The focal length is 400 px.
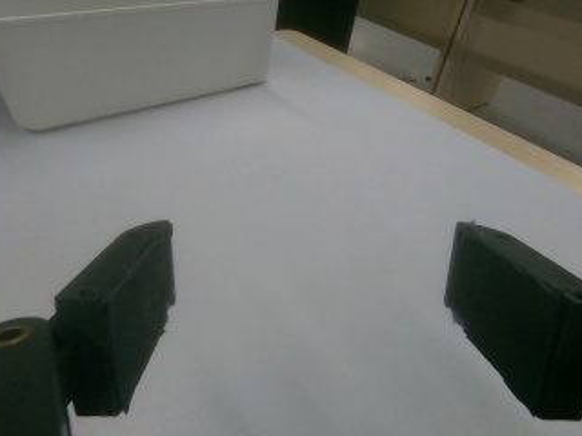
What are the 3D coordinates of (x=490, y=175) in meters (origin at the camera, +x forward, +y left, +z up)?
(0.360, -0.178, 0.038)

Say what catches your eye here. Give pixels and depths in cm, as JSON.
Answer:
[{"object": "bin", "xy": [115, 55], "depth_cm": 33.0}]

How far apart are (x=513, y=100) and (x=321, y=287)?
239.2 cm

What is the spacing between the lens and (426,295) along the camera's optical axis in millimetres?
248

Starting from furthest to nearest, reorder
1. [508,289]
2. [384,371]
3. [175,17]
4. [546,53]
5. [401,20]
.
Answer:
1. [401,20]
2. [546,53]
3. [175,17]
4. [384,371]
5. [508,289]

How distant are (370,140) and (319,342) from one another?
23.0cm

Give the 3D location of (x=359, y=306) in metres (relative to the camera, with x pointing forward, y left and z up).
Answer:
(0.236, -0.040, -0.052)

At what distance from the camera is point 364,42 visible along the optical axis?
259.5 centimetres

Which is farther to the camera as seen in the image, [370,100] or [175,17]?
[370,100]

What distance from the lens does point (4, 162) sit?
0.973 feet

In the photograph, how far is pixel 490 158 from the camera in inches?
15.07

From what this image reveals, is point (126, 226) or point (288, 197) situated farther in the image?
point (288, 197)

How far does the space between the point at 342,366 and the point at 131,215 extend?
0.565 feet

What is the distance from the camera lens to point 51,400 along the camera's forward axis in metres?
0.046

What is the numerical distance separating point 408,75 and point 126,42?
2185mm

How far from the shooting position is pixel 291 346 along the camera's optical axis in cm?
21.1

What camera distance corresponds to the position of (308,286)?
0.243m

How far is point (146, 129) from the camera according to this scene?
35.4 cm
